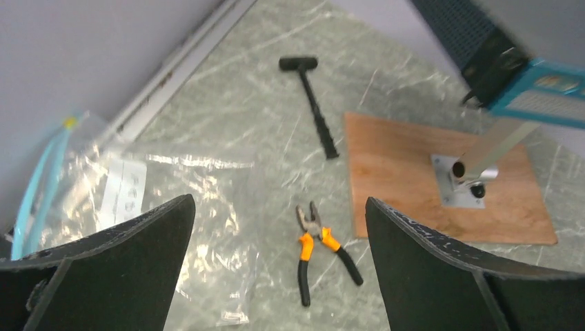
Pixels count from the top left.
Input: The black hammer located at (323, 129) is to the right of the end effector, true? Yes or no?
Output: yes
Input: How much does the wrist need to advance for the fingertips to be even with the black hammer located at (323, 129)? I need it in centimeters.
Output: approximately 29cm
